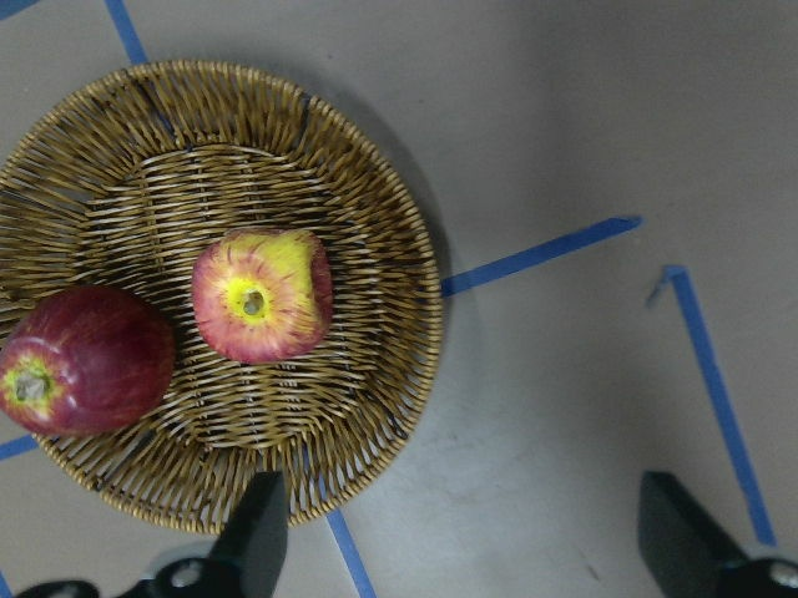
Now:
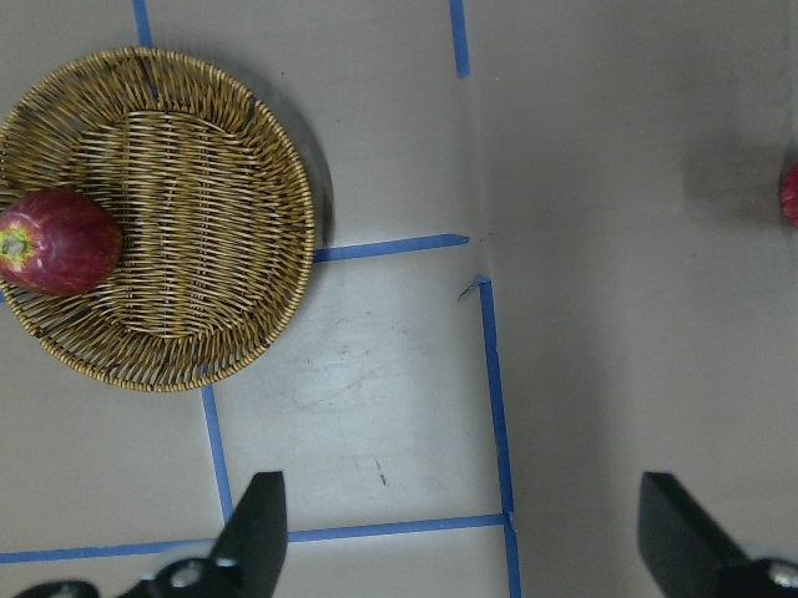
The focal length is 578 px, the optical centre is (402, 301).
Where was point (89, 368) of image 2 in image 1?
[172, 517]
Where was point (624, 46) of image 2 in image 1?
out of view
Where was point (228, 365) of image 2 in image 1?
[358, 474]
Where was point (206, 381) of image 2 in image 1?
[333, 504]
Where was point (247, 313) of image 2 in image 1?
[360, 391]
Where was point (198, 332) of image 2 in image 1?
[301, 430]
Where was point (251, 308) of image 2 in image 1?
[364, 384]
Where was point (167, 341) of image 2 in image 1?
[264, 453]
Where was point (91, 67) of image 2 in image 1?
[77, 112]
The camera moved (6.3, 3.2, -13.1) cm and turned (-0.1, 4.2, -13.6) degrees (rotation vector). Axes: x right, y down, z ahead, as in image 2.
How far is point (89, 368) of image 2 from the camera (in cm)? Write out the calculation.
Match in image 1: (172, 517)
Lens distortion: small
Corrected for the turn = (172, 517) rotated by (0.1, -4.2, 13.6) degrees = (75, 456)
Parallax in y = 456 - 368 = 88 px
Pixels from centre = 456 - 301 = 155 px
Depth = (focal length · move down - pixels from centre · move ahead) / parallax = (578 · 3.2 - 155 · (-13.1)) / 88 = (1849.6 - (-2030.5)) / 88 = 3880.1 / 88 = 44.1 cm
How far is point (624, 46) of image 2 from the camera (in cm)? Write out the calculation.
Match in image 1: out of view, so can't triangulate
Depth by eye ≈ 42.8 cm
